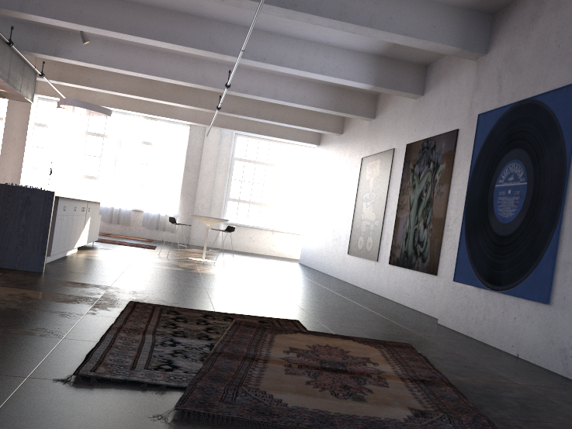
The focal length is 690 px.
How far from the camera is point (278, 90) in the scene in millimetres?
14014

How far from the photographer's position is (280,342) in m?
5.39

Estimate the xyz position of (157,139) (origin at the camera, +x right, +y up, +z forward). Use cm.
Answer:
(-396, 233, 2198)

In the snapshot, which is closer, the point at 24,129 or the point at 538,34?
the point at 538,34

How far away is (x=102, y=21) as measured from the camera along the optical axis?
35.0ft

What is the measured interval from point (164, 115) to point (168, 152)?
2.87 m

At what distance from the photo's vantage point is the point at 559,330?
19.6ft

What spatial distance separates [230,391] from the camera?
11.8ft

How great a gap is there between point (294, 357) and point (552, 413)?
1782mm

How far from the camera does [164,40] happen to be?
1081cm

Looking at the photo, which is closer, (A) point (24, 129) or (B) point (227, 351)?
(B) point (227, 351)

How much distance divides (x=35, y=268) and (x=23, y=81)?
21.6ft

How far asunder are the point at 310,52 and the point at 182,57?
11.7 feet

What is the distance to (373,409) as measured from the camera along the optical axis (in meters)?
3.59

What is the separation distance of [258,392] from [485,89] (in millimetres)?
5991

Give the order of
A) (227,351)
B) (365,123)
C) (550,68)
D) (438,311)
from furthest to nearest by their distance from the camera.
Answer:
(365,123) > (438,311) > (550,68) > (227,351)

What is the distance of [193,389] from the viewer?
11.7 ft

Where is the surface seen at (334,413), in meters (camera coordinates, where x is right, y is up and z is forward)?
(0.24, -1.01, 3.43)

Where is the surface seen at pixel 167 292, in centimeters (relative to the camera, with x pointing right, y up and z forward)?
(-137, -90, 808)

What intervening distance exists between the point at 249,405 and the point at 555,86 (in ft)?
16.2

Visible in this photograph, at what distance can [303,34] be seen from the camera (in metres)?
10.9

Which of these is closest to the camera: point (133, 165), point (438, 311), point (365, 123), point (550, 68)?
point (550, 68)

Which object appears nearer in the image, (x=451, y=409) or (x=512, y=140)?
(x=451, y=409)
